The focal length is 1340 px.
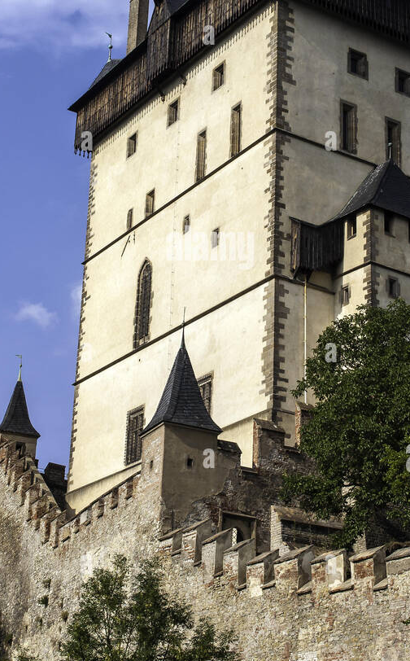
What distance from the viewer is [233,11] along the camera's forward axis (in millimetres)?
41347

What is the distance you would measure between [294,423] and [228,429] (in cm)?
252

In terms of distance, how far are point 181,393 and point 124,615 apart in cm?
1282

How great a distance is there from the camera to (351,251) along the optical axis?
36434 millimetres

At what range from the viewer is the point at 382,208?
3630 centimetres

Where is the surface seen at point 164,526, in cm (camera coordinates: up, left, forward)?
(-427, 88, 2955)

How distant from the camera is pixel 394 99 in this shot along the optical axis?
4167 centimetres

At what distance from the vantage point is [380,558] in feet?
69.3

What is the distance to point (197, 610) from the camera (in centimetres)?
2610

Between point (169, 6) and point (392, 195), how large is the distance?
12685 mm

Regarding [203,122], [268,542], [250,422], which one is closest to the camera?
[268,542]

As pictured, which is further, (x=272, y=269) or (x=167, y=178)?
(x=167, y=178)

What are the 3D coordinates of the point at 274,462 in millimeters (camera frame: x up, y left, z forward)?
(-3109, -1638, 31756)

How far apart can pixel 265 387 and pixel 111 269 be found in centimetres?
1222

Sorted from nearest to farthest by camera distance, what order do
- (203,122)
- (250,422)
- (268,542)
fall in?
(268,542), (250,422), (203,122)

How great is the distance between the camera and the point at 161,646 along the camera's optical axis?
723 inches

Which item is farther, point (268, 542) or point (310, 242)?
point (310, 242)

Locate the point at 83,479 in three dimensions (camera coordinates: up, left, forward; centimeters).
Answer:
(-484, 395, 4383)

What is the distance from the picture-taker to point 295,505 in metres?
30.4

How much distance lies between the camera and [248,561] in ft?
82.2

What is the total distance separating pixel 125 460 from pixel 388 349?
48.2 feet

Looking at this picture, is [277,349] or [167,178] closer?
[277,349]

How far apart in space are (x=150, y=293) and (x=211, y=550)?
17.6 meters
